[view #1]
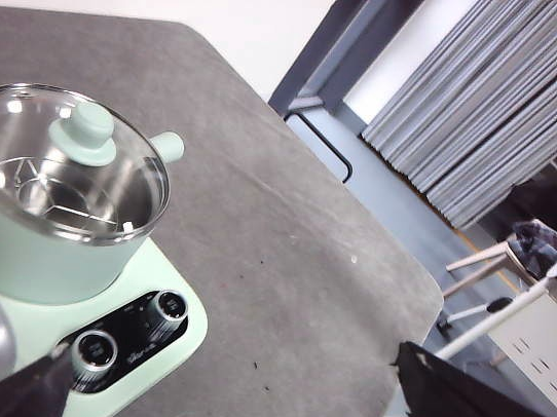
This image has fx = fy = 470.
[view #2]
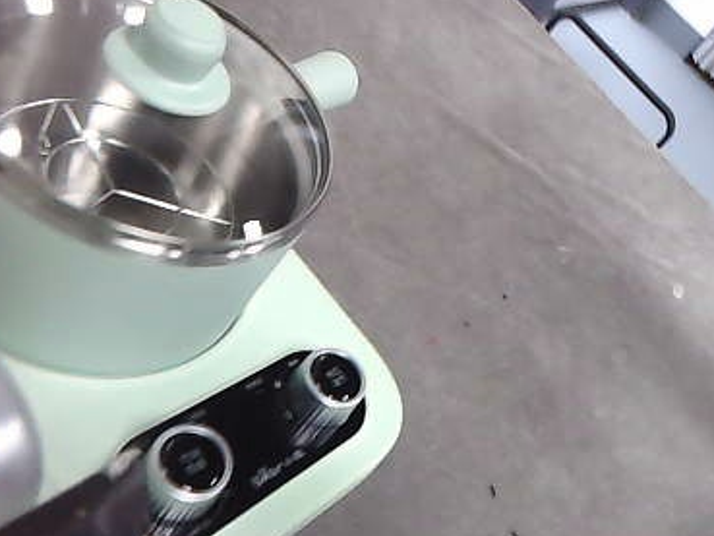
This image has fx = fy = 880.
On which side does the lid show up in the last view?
left
